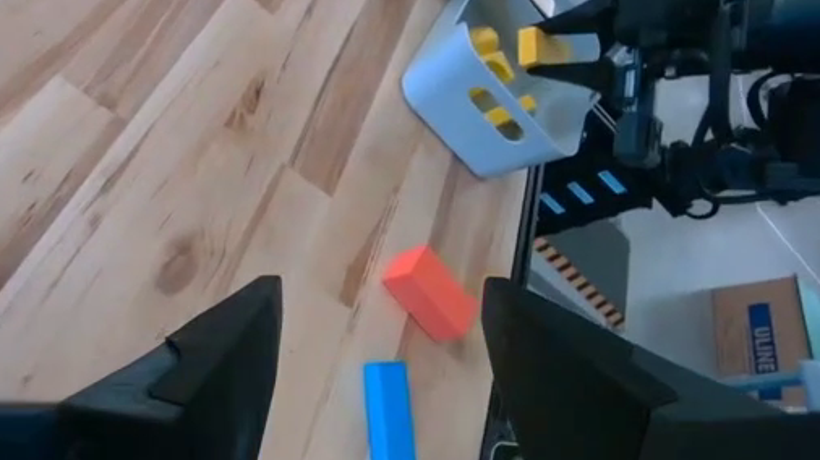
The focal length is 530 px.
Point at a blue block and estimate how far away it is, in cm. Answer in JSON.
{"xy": [389, 404], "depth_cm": 32.2}
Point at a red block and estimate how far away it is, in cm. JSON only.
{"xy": [428, 293], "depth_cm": 34.9}
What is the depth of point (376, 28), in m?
0.451
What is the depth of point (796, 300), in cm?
225.8
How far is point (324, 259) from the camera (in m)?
0.345
